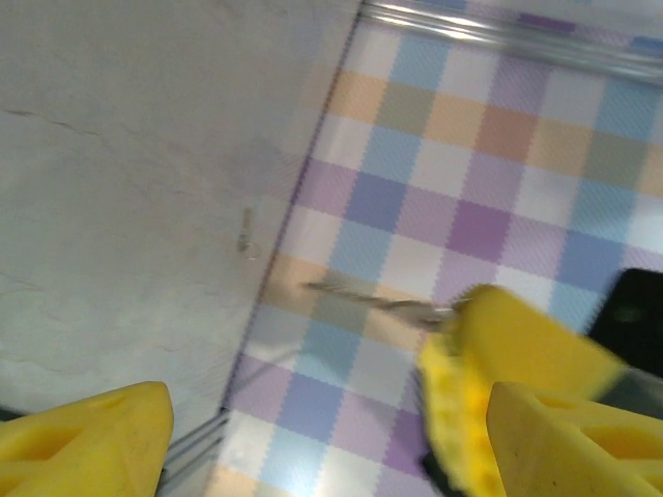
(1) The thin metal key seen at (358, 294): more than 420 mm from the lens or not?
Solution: Yep.
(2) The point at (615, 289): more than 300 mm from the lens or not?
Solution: Nope.
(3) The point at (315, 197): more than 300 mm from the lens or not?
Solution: Yep.
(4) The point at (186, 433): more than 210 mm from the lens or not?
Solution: Yep.
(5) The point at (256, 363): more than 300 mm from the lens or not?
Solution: Yep.
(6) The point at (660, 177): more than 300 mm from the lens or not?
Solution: Yep.
